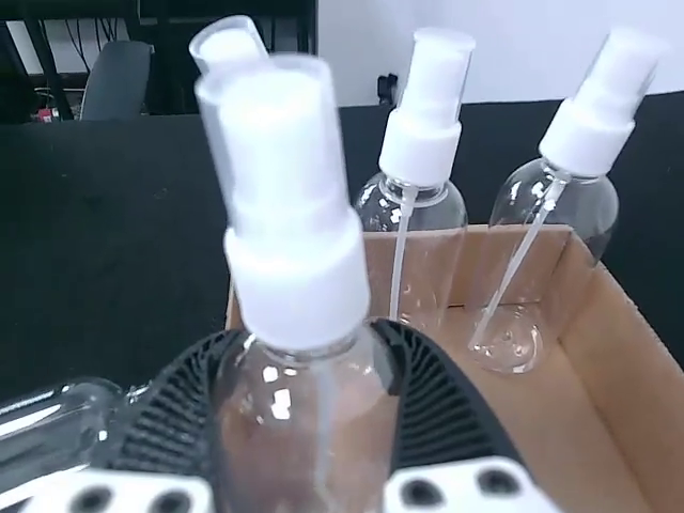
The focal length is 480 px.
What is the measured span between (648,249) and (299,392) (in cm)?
26.1

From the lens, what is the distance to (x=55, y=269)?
10.00 inches

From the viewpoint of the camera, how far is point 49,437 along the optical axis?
189mm

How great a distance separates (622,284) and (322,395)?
0.226 metres

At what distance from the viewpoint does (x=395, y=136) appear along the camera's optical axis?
0.152 m

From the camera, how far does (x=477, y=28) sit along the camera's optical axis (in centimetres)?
101.7

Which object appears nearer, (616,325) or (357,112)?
(616,325)

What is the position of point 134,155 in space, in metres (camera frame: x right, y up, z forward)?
(-0.133, 0.063, 0.319)

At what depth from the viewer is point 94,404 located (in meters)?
0.198

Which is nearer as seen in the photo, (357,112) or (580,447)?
(580,447)

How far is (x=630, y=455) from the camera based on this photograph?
18.9cm

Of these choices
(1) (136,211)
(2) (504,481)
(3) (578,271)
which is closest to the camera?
(2) (504,481)

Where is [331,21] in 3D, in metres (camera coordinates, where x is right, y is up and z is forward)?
(-0.016, 0.786, 1.660)

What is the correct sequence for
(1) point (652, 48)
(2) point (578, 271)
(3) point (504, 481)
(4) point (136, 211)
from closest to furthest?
(3) point (504, 481) → (1) point (652, 48) → (2) point (578, 271) → (4) point (136, 211)

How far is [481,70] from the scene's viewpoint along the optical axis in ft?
3.360

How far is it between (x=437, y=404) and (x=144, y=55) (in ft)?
2.198

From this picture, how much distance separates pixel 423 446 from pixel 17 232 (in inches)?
10.78

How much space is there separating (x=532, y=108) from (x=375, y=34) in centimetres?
142.0

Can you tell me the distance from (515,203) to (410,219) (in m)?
0.043

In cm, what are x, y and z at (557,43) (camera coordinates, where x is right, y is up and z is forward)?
(34.3, 32.5, 75.6)

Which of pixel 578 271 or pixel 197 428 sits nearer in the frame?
pixel 197 428

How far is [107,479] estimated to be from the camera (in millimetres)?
76

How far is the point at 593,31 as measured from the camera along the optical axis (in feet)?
2.193
